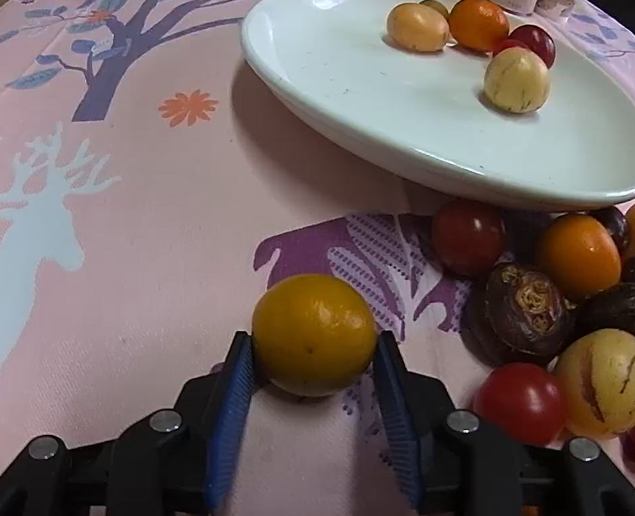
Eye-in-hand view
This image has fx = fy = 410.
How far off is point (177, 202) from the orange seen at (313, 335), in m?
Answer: ~0.10 m
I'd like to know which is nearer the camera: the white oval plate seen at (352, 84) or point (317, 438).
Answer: Point (317, 438)
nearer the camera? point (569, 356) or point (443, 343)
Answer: Point (569, 356)
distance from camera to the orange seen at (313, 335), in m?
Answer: ~0.11 m
